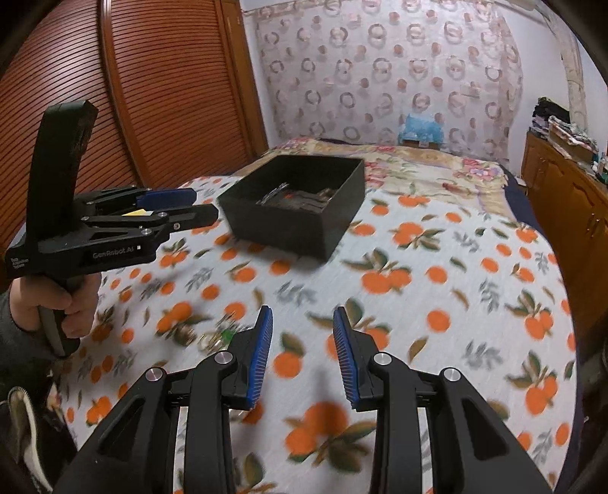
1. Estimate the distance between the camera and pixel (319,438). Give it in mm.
113 millimetres
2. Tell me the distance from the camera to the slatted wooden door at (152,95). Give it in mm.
657 millimetres
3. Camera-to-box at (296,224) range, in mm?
207 millimetres
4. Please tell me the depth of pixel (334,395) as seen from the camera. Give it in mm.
133 millimetres
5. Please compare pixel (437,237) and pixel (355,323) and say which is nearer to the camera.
pixel (355,323)
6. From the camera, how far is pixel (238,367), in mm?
74 millimetres
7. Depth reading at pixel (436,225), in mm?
235 millimetres
